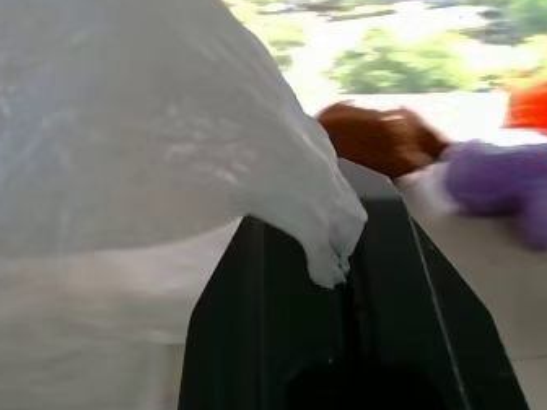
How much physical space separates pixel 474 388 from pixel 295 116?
33 millimetres

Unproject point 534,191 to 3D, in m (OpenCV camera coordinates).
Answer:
(0.164, -0.009, 0.409)

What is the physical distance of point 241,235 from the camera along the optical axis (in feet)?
0.240

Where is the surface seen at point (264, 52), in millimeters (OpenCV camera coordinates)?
(-1, -18, 75)

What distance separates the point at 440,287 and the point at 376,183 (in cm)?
1.6

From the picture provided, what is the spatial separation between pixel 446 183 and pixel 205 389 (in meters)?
0.378

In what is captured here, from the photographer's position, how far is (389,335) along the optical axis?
0.064 metres

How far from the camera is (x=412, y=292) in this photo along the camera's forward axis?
6.8 centimetres

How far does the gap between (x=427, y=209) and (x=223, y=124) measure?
0.361m

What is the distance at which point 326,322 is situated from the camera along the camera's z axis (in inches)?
2.61

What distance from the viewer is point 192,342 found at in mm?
66

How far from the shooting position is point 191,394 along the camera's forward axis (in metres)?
0.063

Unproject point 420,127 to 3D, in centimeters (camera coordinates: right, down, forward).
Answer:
(10.3, -5.5, 45.1)

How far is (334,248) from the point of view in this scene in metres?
0.071

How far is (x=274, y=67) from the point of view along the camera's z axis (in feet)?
0.240

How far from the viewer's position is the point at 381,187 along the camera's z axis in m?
0.078
